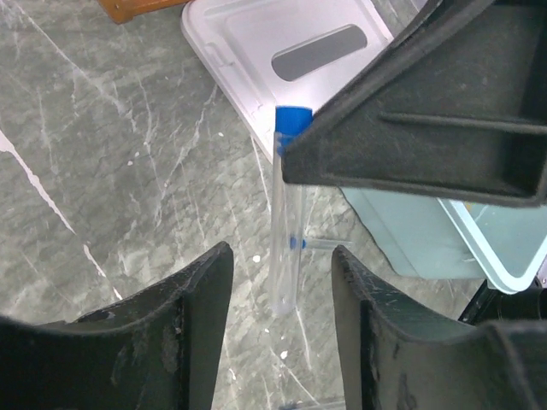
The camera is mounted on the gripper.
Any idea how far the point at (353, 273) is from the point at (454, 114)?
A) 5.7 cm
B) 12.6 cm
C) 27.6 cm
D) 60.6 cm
A
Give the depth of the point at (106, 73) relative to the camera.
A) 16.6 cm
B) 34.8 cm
B
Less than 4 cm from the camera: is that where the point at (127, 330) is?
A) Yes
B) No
B
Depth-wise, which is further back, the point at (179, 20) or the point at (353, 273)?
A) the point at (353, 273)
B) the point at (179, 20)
B
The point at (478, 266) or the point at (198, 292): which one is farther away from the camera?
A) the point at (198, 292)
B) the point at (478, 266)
B
